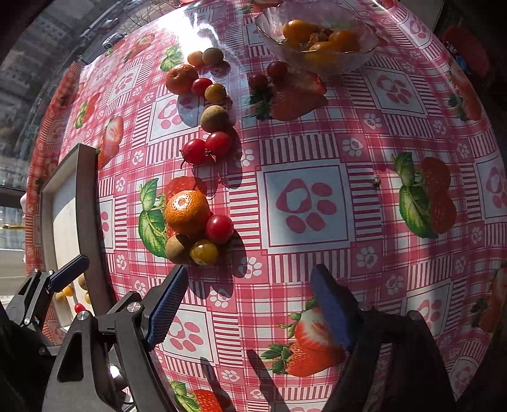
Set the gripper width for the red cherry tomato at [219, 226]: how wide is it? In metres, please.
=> Around 0.021 metres, I'd say.
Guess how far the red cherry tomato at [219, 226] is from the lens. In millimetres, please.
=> Estimated at 146 millimetres.
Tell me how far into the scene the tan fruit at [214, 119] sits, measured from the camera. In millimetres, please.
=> The camera is 153 millimetres from the tan fruit at [214, 119].
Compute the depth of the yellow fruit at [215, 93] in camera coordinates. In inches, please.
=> That's 6.3 inches.
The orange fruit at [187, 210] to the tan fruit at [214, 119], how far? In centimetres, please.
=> About 8.3 centimetres.
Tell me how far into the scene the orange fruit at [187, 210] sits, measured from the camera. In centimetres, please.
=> It's roughly 14.1 centimetres from the lens.
